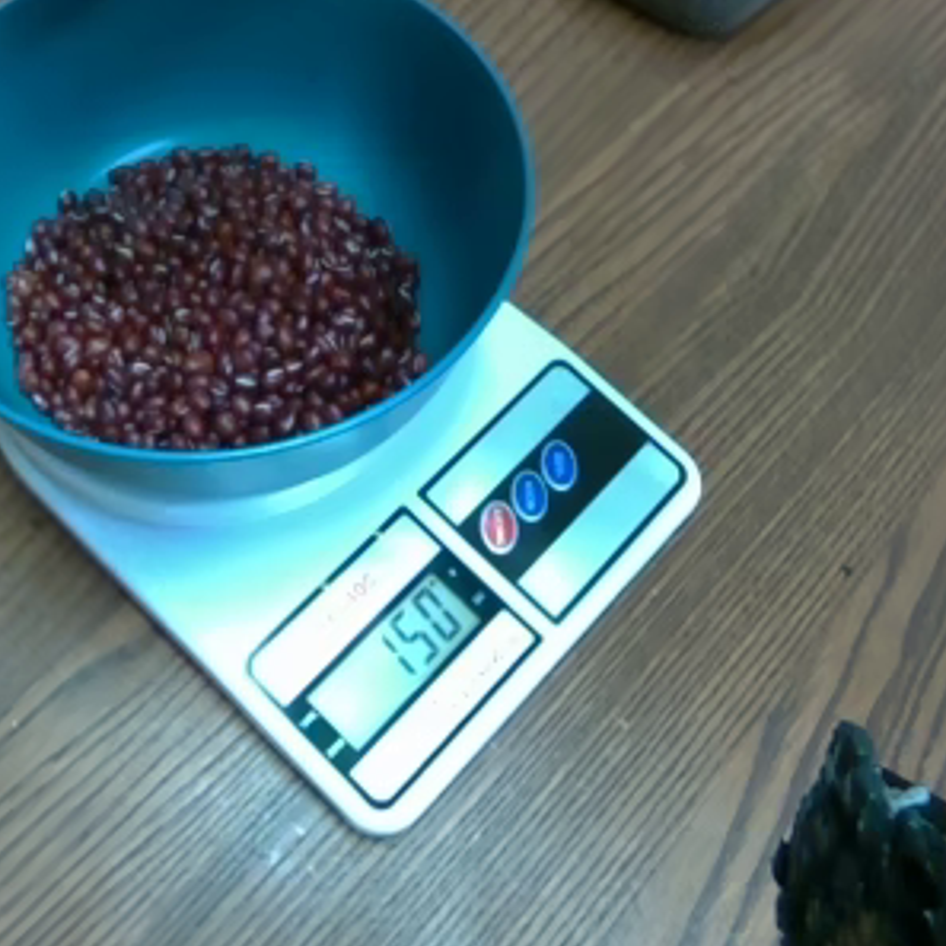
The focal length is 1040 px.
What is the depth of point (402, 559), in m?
0.302
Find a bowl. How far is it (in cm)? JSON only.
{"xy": [186, 43], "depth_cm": 32.0}
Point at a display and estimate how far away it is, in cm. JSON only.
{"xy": [428, 625], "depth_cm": 29.7}
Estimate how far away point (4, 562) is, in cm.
32.3
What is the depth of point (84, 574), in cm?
32.2
